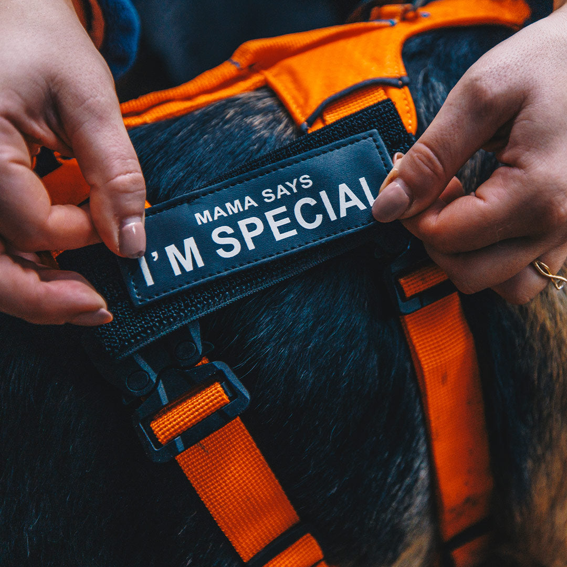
Looking at the velcro loop panel near <240, 282>, how wide is it? -> Looks like 0.049m.
Please, the length of the buckle slider near <178, 389>? -> Roughly 0.040m.
How far is the black velcro patch near <260, 216> located from the buckle slider near <178, 389>? -> Just about 0.068m.
What distance is the buckle slider near <178, 389> from the camera at? -> The buckle slider near <178, 389> sits about 0.227m away.
